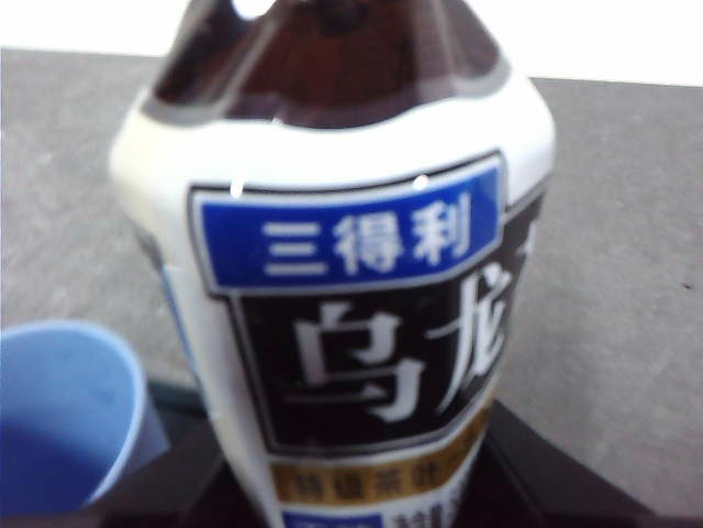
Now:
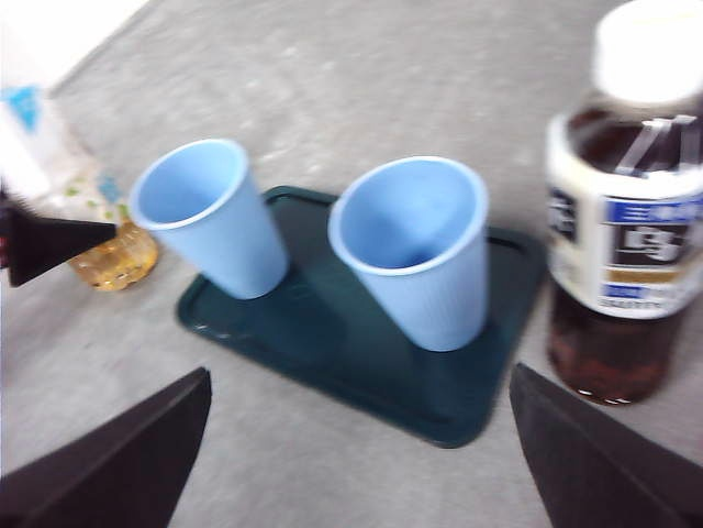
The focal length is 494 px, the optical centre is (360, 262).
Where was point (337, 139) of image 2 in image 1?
[34, 267]
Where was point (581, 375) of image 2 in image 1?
out of view
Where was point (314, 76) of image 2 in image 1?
[24, 181]
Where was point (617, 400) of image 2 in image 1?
out of view
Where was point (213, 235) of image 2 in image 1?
out of view
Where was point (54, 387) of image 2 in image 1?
out of view
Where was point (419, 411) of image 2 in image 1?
out of view
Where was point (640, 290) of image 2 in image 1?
out of view
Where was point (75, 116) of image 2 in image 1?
out of view
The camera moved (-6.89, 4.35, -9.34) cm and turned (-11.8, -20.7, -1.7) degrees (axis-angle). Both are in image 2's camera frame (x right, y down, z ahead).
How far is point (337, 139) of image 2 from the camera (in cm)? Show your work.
Match in image 1: (34, 267)
Lens distortion: small
With the camera's turn undone = (34, 267) rotated by (11.8, 20.7, 1.7) degrees = (247, 164)
Parallax in x = 247 − 337 = -90 px
Pixels from centre = 247 − 360 = -113 px
Depth = (focal length × move right − pixels from centre × move ahead) / parallax = (494 × (-6.89) − (-113) × (-9.34)) / (-90) = (-3403.66 − 1055.42) / (-90) = -4459.08 / (-90) = 49.5 cm
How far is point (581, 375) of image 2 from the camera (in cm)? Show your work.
Match in image 1: out of view, so can't triangulate
Depth ≈ 26.8 cm
